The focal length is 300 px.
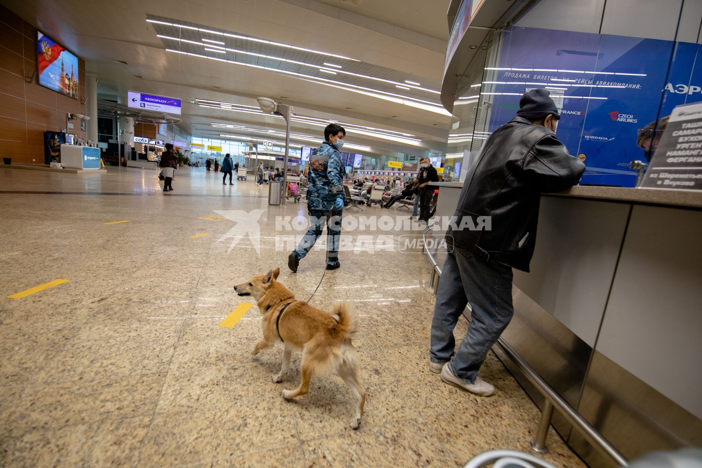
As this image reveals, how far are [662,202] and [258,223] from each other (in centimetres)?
653

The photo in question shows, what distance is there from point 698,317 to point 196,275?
368 centimetres

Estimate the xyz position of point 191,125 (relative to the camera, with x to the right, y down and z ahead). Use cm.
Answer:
(-2090, -1424, 3894)

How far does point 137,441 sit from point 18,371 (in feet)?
3.16

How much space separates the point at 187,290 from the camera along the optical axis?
290cm

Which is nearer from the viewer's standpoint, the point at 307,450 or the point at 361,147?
the point at 307,450

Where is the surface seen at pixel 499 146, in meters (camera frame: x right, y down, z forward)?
(0.83, -0.49, 1.66)

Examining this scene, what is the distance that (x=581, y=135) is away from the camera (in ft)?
16.1

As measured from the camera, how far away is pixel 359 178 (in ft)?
73.7

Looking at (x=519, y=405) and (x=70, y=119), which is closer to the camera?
(x=519, y=405)

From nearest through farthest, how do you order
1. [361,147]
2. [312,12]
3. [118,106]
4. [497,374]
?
[497,374] < [312,12] < [118,106] < [361,147]

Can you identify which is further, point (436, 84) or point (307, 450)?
point (436, 84)

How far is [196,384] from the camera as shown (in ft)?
5.64

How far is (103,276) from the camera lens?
9.80ft

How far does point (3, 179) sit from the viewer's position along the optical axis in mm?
9211

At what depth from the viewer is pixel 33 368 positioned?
1.68 meters

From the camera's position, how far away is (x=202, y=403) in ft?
5.21

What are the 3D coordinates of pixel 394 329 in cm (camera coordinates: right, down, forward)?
(38, 84, 261)

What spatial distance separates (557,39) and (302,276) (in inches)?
199

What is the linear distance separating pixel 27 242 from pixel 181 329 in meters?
3.17

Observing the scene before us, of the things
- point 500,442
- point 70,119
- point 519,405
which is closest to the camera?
point 500,442

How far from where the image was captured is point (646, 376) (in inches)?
47.3

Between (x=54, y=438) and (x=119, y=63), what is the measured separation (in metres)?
21.6
